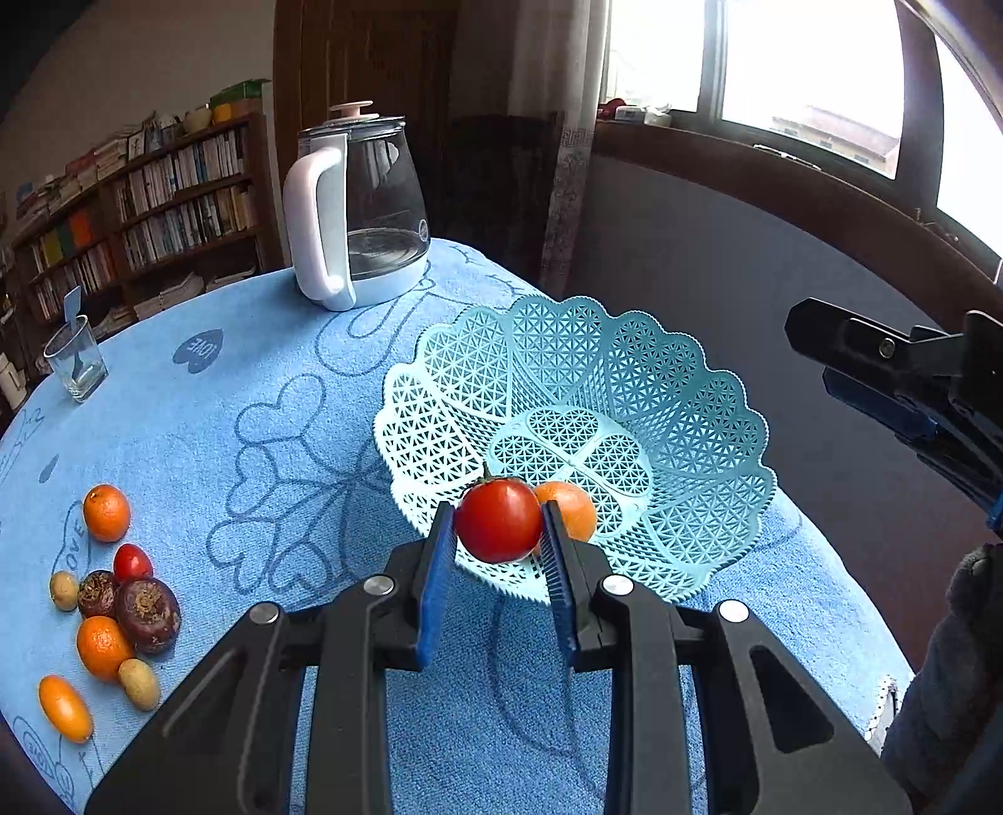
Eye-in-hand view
Measured lengthwise in real life, which is shorter, the red tomato at pixel column 499, row 519 or the white handle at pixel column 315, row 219?

the red tomato

In the wrist camera's frame, what's the left/right, up/down and forward/back translation from the white handle at pixel column 315, row 219 to the red tomato at pixel column 499, row 519?

right 6 inches; down 7 inches; back 5 inches

Hey, how would you shift the red tomato at pixel column 499, row 519 so it ends up where the turquoise lattice basket at pixel column 545, row 389 is? Use the camera's left/right, up/down and forward/back.

right 1 inch; up 2 inches; forward 6 inches

